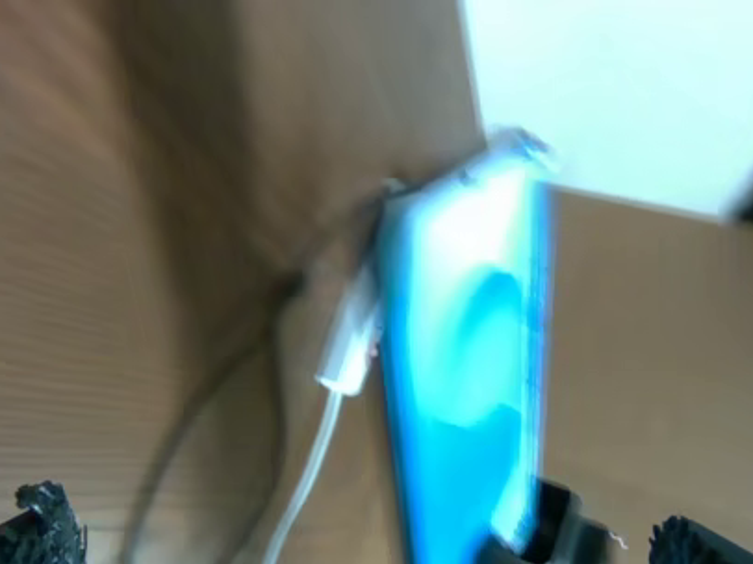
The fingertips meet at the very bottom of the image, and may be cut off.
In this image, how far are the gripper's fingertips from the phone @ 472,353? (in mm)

77 mm

